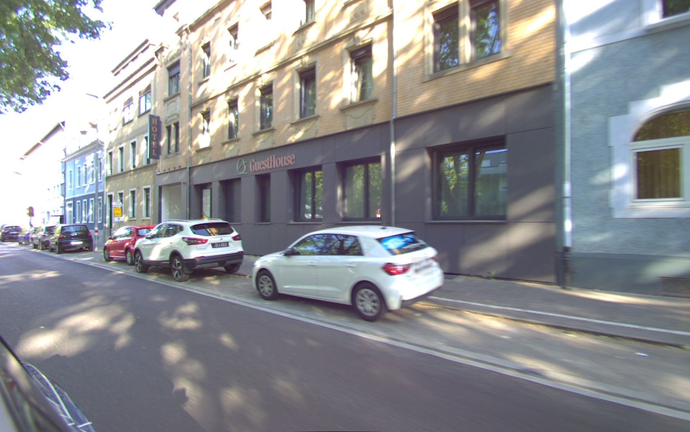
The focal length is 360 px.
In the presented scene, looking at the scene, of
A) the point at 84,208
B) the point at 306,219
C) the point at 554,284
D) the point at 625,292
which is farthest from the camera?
the point at 84,208

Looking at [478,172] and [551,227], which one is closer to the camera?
[551,227]

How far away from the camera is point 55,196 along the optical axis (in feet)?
136

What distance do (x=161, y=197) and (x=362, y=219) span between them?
49.5ft

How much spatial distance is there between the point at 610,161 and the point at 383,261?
5309 mm

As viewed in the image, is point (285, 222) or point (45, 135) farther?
point (45, 135)

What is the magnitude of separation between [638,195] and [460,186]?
151 inches

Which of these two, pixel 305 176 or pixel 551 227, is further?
pixel 305 176

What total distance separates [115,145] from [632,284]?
31.3 metres

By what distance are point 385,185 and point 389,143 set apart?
3.95ft

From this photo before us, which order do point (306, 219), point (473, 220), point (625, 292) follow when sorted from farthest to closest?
point (306, 219)
point (473, 220)
point (625, 292)

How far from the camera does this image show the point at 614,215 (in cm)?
706

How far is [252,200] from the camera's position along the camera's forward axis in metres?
15.1

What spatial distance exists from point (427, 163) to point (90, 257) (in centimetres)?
1599

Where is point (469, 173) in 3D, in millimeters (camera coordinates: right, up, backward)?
(3376, 1037, -9313)

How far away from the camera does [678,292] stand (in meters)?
6.41

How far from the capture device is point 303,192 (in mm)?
14146

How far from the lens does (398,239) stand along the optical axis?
19.0 ft

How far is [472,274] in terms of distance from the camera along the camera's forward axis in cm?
878

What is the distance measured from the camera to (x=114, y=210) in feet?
81.7

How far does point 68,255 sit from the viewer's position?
18235 mm

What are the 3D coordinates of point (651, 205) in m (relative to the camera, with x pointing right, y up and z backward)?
(5.99, 0.17, -6.89)

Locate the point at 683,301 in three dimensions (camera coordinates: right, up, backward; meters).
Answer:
(5.87, -1.43, -6.11)
